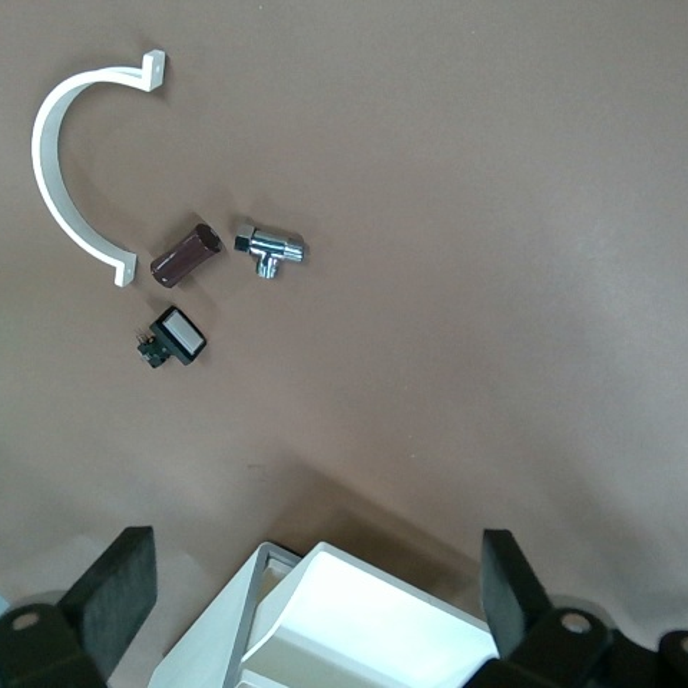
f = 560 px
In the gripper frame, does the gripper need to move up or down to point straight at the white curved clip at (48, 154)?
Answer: up
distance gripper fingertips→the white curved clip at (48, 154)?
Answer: 0.446 metres
